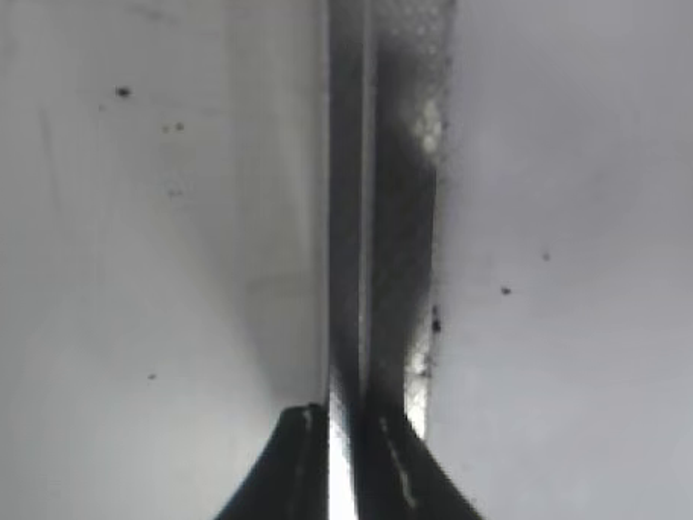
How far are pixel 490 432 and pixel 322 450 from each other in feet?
0.106

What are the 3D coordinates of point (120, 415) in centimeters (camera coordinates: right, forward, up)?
(-3.5, 11.6, -2.5)

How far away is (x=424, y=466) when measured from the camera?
96mm

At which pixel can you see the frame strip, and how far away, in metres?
(394,155), 0.103 metres

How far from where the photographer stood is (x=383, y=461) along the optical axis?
9.7 centimetres

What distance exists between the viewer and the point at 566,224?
109 millimetres

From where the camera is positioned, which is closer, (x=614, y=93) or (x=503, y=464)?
(x=614, y=93)

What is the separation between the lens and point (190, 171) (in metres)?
0.103

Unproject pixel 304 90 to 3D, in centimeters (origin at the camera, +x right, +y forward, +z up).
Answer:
(-0.6, 10.0, 2.3)

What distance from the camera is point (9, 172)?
101mm

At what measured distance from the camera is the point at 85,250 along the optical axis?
10.6 centimetres

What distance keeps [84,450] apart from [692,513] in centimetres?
10.3

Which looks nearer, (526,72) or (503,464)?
(526,72)

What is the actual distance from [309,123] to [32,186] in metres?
0.039

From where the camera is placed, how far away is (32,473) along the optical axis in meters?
0.120

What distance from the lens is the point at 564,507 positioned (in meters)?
0.127

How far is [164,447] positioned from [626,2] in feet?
0.304
